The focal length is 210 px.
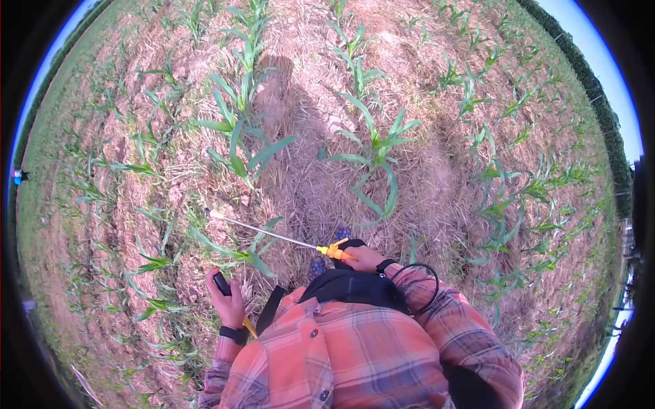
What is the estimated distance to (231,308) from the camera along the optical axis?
351mm

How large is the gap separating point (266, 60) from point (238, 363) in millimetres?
1675

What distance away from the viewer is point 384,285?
1.231ft

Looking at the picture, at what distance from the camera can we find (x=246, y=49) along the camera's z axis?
1.01 m

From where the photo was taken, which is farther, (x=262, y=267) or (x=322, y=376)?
(x=262, y=267)

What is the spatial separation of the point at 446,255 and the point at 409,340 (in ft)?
3.87

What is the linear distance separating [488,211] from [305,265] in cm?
128.4

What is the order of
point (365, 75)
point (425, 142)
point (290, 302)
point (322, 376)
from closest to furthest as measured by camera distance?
point (322, 376) < point (290, 302) < point (365, 75) < point (425, 142)

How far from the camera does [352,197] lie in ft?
4.06

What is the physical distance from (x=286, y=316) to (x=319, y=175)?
100.9 centimetres

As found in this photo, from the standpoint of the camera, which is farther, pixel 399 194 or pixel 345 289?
pixel 399 194

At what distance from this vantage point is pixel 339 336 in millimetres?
210

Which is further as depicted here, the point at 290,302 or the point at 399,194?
the point at 399,194

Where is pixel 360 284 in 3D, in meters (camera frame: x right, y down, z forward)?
(0.058, 0.140, 0.369)

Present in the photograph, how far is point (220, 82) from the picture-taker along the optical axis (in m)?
1.01

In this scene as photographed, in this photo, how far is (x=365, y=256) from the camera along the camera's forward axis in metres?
0.54

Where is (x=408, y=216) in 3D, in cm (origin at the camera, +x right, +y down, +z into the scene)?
(48.2, 4.5, 120.4)

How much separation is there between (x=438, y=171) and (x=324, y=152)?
0.76 meters

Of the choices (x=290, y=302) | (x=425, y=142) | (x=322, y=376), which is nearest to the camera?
(x=322, y=376)

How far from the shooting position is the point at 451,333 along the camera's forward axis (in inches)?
8.51

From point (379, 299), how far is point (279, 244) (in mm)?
906

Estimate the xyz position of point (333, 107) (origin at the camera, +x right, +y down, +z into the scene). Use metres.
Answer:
(0.028, -0.691, 1.302)

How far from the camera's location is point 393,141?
998 mm
